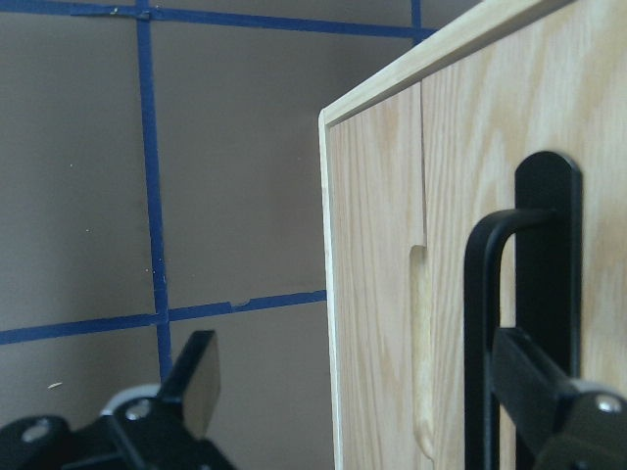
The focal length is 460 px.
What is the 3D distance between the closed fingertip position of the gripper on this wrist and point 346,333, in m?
0.221

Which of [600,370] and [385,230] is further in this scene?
[385,230]

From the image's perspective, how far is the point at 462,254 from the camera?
0.221 metres

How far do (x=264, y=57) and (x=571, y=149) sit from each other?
28.2cm

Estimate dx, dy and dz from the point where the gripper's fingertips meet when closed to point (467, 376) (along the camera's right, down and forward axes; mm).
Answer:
(41, 12, 4)

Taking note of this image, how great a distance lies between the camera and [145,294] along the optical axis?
0.361 metres

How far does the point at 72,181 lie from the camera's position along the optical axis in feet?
1.117

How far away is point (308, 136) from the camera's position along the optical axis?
0.397 m

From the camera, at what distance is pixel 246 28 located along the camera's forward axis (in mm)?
375

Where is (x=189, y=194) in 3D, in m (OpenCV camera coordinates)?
(-0.106, -0.032, 0.368)

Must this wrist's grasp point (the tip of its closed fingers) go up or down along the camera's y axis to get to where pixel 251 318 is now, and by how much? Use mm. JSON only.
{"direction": "down", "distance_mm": 34}

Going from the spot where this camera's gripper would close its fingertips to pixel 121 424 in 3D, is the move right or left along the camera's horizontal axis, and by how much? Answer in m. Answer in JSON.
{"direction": "left", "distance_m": 0.053}

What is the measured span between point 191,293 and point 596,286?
29.5cm

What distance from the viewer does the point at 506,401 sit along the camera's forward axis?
13.4 cm

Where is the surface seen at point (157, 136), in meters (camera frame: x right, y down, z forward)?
(-0.128, -0.076, 0.358)

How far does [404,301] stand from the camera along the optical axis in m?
0.275

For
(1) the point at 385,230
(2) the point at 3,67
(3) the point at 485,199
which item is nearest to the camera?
(3) the point at 485,199

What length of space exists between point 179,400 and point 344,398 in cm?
30.4

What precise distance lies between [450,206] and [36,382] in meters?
0.322

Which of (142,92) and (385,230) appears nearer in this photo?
(385,230)

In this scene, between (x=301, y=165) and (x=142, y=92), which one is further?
(x=301, y=165)

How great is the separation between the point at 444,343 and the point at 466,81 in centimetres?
13.0

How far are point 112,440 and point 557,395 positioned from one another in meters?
0.100

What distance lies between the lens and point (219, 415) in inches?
15.13

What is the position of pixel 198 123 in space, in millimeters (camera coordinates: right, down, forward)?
(-99, -88, 367)

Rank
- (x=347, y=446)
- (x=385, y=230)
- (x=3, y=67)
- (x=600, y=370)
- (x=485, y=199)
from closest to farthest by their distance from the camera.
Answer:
(x=600, y=370) → (x=485, y=199) → (x=385, y=230) → (x=3, y=67) → (x=347, y=446)

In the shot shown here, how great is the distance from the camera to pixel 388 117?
0.281 m
